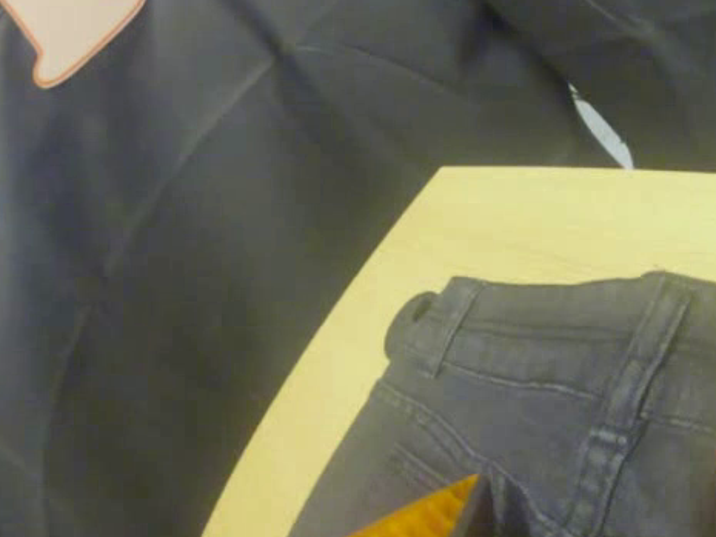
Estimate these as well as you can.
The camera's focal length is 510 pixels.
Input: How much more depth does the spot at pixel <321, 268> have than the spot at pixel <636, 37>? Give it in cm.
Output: 25.2 cm
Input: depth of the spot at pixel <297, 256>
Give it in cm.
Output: 64.2 cm
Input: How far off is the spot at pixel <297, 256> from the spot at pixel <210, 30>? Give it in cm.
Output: 34.4 cm
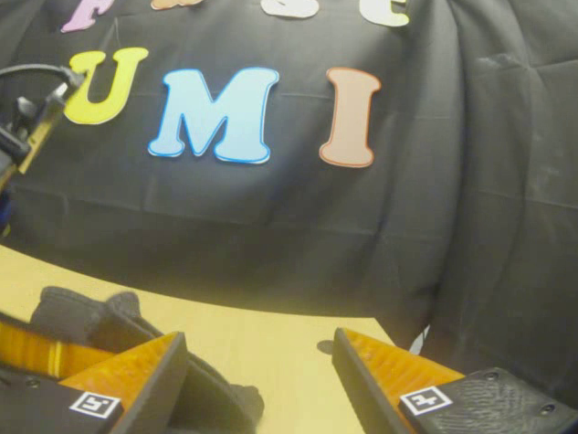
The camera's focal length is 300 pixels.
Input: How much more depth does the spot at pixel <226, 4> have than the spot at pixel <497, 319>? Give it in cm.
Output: 26.7 cm
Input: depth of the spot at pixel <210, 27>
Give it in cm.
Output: 81.0 cm
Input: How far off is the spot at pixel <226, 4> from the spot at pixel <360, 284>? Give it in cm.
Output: 114.7 cm
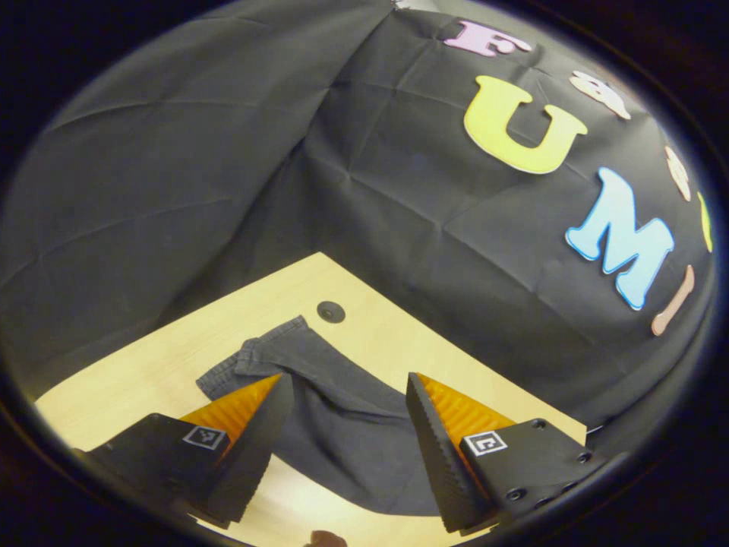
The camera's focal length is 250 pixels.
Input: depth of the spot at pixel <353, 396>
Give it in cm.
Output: 31.4 cm
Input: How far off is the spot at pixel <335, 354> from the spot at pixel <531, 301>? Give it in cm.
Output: 52.9 cm
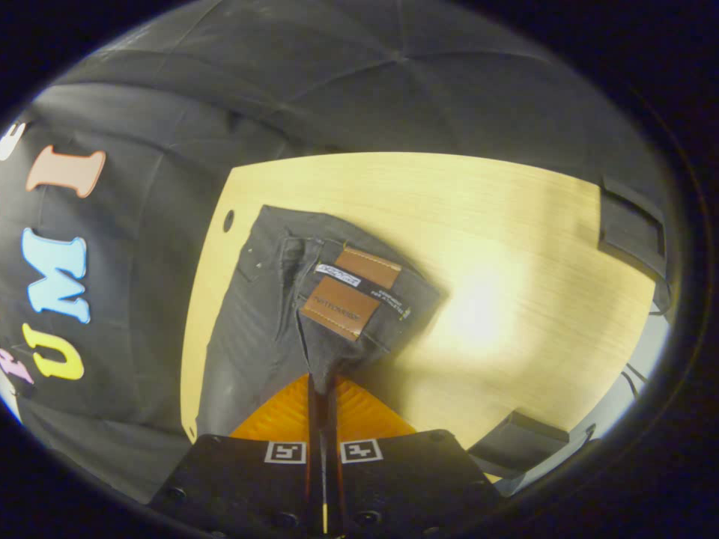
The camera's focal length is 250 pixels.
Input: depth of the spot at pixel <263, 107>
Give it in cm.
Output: 48.8 cm
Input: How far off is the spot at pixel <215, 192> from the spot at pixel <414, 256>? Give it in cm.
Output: 73.0 cm
